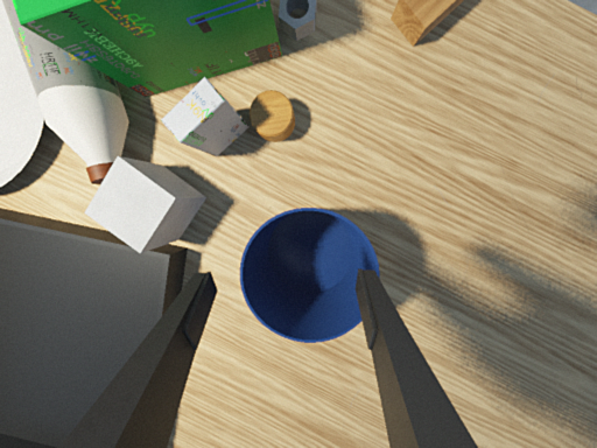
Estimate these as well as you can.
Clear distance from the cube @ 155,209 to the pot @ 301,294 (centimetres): 7.5
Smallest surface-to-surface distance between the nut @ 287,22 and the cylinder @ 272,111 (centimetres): 5.7
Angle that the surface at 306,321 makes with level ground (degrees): 87
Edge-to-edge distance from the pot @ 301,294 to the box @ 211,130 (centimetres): 8.8
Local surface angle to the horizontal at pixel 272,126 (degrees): 0
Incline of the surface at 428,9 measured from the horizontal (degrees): 0
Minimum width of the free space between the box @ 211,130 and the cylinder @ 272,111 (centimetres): 0.7
